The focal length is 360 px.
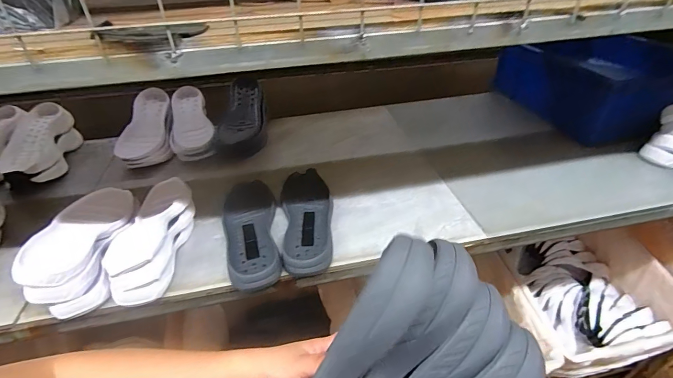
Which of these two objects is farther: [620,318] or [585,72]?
[620,318]

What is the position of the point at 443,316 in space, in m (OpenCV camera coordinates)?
(0.081, 0.097, 0.269)

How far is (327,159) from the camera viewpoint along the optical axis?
91.5 centimetres

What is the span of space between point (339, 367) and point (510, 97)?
1017 millimetres

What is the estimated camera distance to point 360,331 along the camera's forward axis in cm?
24.9

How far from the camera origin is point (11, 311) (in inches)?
22.23

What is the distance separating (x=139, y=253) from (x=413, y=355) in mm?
457

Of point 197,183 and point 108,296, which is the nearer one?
point 108,296

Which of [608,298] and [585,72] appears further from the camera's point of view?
[608,298]

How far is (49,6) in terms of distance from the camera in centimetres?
43.2

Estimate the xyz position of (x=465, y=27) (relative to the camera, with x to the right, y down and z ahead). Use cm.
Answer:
(15.2, -19.1, 42.1)

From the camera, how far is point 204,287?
0.591m

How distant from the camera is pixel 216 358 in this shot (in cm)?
37.2

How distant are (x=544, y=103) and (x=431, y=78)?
3.398 ft

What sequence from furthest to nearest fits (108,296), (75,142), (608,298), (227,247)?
(608,298) → (75,142) → (227,247) → (108,296)

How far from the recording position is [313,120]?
1104 millimetres

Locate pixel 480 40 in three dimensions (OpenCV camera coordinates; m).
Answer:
(0.175, -0.181, 0.432)

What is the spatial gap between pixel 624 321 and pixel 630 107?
0.651 metres

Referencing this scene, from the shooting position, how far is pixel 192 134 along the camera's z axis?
945 millimetres

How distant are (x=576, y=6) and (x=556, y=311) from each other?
0.992 metres

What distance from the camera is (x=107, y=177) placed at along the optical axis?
0.857m

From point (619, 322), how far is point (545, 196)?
2.116 feet

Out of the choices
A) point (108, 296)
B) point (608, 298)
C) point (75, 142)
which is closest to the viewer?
point (108, 296)
